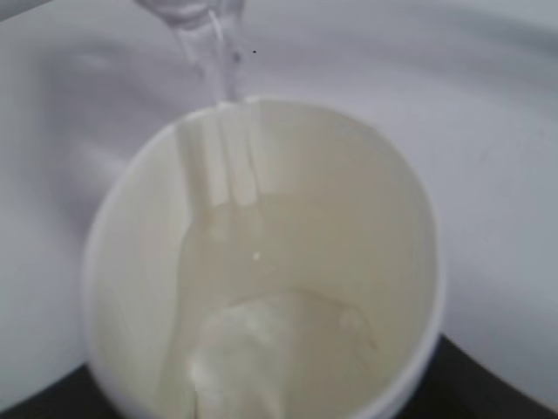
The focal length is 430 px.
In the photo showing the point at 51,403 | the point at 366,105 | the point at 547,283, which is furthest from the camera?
the point at 366,105

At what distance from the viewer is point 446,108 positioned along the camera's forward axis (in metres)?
0.30

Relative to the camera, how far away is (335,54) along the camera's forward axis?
13.62 inches

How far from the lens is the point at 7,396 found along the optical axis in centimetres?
17.9

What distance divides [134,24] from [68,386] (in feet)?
1.23

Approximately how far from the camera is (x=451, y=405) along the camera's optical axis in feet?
0.23

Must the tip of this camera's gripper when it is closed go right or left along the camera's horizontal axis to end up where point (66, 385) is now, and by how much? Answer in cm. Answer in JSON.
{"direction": "left", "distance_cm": 3.8}

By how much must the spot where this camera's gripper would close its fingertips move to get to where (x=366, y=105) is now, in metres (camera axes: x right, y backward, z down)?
(0.060, -0.184, -0.095)

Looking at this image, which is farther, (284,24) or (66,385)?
(284,24)

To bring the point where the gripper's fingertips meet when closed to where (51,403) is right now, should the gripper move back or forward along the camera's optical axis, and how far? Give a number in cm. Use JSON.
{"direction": "back", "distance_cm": 5.2}

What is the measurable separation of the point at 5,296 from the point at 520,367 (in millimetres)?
242

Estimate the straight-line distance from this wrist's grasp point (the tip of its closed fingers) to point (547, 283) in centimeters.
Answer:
16.6

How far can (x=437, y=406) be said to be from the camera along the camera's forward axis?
0.08 metres

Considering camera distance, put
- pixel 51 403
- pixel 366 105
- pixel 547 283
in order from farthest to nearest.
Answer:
pixel 366 105, pixel 547 283, pixel 51 403

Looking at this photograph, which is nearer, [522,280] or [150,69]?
[522,280]

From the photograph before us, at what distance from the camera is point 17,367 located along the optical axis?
0.615 ft

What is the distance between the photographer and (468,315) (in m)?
0.21

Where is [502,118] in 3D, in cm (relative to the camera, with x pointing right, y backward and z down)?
(15.3, -29.6, -5.3)

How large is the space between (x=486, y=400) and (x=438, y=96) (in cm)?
27.3

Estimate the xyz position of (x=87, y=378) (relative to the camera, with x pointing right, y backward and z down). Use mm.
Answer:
(-33, -76, 32)

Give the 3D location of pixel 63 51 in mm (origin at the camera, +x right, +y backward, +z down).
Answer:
(-175, -352, -117)

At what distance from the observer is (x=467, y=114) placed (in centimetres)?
29.7

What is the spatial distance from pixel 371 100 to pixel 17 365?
0.26 metres

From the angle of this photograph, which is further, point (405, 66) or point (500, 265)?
point (405, 66)

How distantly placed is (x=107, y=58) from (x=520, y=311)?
333 mm

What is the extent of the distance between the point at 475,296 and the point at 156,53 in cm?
29.4

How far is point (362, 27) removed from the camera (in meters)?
0.37
